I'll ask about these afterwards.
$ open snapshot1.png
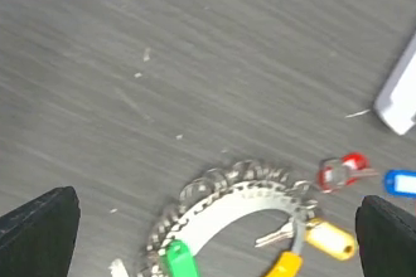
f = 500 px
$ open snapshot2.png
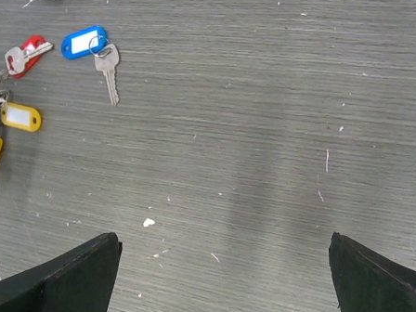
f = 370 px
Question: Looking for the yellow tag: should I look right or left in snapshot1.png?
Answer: Right.

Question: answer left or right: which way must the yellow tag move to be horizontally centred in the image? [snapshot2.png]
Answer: Right.

